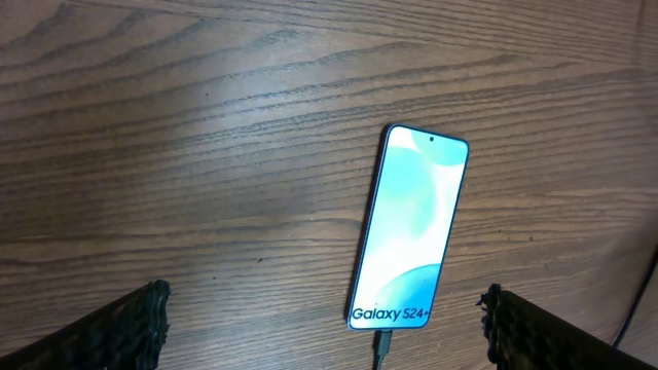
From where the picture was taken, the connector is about 27.0 centimetres away.
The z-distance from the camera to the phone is 25.4 centimetres.
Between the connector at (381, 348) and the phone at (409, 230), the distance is 10.1 centimetres.
